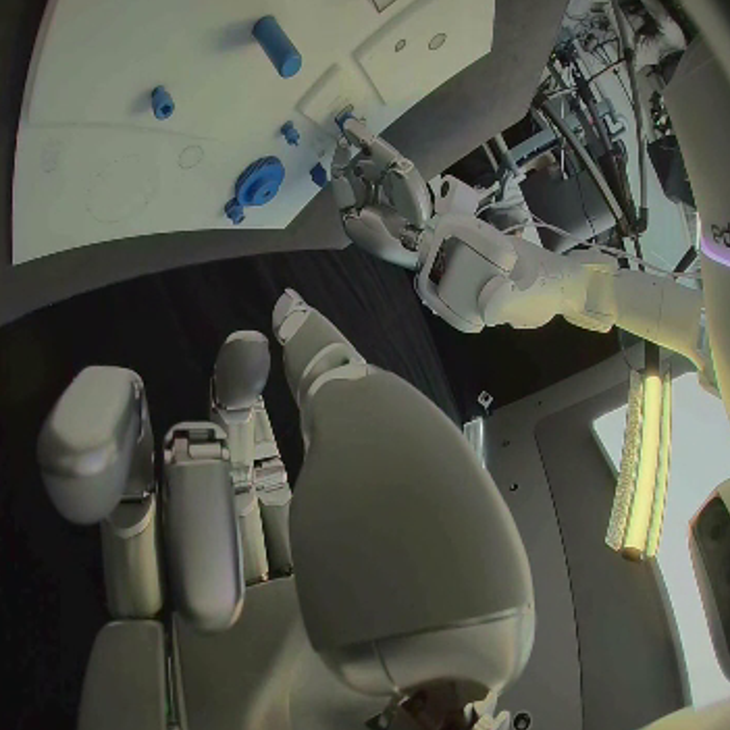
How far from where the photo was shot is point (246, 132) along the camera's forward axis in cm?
20.7

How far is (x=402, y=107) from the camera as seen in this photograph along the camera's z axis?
12.34 inches

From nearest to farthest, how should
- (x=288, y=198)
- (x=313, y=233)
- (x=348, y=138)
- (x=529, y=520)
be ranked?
(x=348, y=138), (x=288, y=198), (x=313, y=233), (x=529, y=520)

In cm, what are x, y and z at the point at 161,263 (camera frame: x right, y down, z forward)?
(-24.0, -10.8, 27.5)

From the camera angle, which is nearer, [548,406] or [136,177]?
[136,177]

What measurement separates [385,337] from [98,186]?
188.3 centimetres

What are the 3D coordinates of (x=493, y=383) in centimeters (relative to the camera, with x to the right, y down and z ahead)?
(130.3, 12.3, 270.6)

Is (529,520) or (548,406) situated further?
(548,406)

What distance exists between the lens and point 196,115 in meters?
0.150

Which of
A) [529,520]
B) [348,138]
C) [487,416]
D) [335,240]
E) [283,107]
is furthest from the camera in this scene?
[487,416]

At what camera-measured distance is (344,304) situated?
163.5 centimetres

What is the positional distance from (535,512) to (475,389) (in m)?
1.243

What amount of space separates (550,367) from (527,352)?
0.301 m

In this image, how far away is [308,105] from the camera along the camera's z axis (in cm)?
22.0

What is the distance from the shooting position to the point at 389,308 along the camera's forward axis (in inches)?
84.85

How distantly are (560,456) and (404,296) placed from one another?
5.463 feet

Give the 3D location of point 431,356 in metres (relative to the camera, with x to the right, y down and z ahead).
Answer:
(0.637, -0.070, 2.676)

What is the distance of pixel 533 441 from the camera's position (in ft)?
7.100

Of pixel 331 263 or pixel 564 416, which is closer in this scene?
pixel 331 263

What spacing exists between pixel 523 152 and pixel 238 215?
1.346 meters

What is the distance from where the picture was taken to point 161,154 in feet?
0.516

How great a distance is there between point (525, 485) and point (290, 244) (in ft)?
6.841

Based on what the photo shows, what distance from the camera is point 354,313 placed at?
5.615ft
